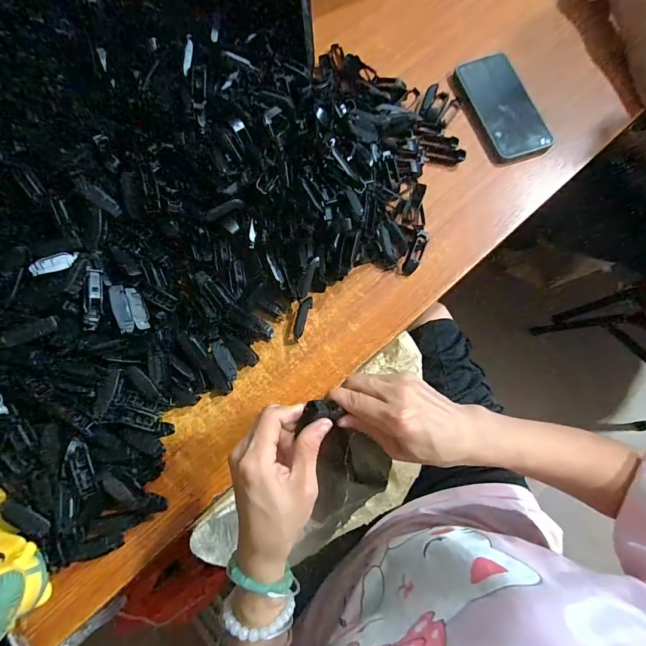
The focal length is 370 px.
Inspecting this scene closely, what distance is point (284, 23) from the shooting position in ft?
1.437

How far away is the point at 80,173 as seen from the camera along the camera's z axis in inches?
16.21

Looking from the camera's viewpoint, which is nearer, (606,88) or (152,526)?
(152,526)

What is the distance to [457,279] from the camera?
1.472ft

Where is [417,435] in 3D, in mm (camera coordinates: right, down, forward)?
(71, 84, 273)

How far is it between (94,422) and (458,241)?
0.458 metres

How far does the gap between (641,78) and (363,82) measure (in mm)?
374

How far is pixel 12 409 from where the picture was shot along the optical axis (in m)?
0.354

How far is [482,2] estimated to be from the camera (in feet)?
1.831

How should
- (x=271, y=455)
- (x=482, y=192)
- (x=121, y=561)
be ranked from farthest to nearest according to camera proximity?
(x=482, y=192), (x=121, y=561), (x=271, y=455)

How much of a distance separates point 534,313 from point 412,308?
742 mm

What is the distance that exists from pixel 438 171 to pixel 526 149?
11.5 centimetres

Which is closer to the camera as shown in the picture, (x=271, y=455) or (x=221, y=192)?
(x=271, y=455)

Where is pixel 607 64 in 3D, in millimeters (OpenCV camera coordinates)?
(418, -380, 537)

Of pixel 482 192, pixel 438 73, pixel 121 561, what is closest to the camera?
pixel 121 561

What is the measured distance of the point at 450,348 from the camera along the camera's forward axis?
1.772 feet

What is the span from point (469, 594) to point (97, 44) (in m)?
0.637

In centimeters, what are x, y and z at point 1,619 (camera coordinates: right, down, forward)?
(-27.3, 25.3, 31.1)

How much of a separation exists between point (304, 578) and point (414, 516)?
0.577 feet

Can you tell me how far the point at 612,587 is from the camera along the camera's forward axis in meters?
0.218

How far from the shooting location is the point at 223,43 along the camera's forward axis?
0.447m

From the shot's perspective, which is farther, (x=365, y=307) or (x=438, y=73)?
(x=438, y=73)

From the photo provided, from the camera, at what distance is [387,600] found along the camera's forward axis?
1.049 ft
